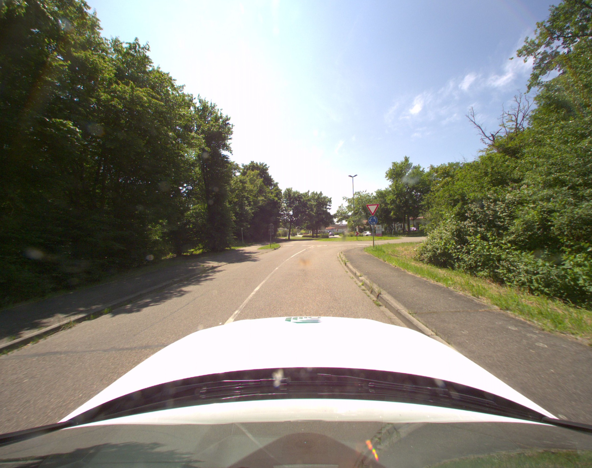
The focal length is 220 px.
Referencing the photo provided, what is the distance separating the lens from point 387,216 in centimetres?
4897

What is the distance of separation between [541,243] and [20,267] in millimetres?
15279

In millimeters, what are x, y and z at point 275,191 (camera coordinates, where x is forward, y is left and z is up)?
(46506, 5184, 8484)

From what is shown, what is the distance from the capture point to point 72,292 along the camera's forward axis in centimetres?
691

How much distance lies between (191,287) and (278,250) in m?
14.1

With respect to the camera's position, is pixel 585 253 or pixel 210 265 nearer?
pixel 585 253

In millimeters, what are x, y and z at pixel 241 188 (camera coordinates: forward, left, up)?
(33106, 8724, 6561)

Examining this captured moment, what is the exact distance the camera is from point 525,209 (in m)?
7.13

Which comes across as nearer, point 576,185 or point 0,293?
point 0,293

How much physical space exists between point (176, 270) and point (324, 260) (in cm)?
719

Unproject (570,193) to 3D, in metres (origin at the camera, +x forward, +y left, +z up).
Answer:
(6.18, -7.55, 1.08)

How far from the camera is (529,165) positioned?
6.81m

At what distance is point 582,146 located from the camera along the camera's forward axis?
510 cm

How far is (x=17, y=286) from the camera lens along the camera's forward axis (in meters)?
6.51

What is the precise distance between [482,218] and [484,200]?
688 mm

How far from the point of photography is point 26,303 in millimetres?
6180

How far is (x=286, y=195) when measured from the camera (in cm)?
4423

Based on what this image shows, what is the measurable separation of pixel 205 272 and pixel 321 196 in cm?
5560

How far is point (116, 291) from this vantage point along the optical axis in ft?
20.8

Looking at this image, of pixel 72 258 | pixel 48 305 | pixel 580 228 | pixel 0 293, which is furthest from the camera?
pixel 72 258

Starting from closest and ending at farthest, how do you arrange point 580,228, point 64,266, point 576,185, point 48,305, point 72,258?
point 48,305 → point 580,228 → point 576,185 → point 64,266 → point 72,258

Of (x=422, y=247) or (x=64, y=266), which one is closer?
(x=64, y=266)

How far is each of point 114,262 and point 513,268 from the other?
610 inches
